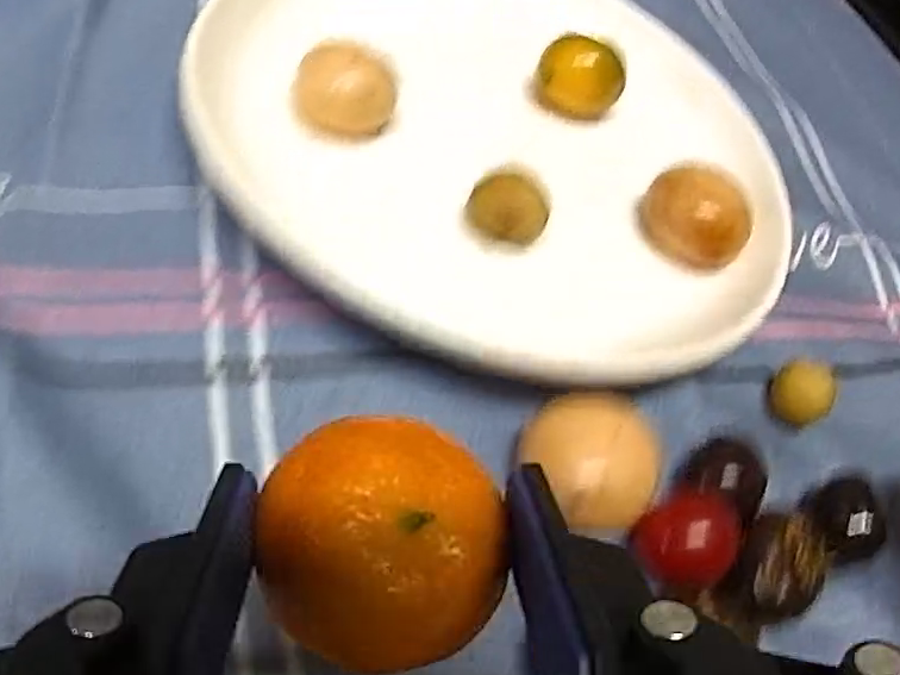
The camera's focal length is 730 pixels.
To reach the orange located at column 381, row 524, which way would the dark fruit located at column 725, row 464 need to slide across the image, right or left?
Answer:
left
For the dark fruit located at column 725, row 464, the stationary target, which direction must the pale round fruit located at column 342, row 88 be moved horizontally in the image?
Answer:
right
From the camera's point of view, does the orange located at column 381, row 524 need to move closer or farther to get to the dark fruit located at column 725, row 464?
Answer:
farther
Measured from the dark fruit located at column 725, row 464, is the pale round fruit located at column 342, row 88 up or down in the camera frame?
Answer:
up
Is the orange located at column 381, row 524 too wide to be grasped by fingers that can open only to 68mm? Reply YES or NO.
Answer:
NO.
which direction does the dark fruit located at column 725, row 464 need to be dragged to reach the white plate located at column 362, row 218, right or left?
Answer:
left
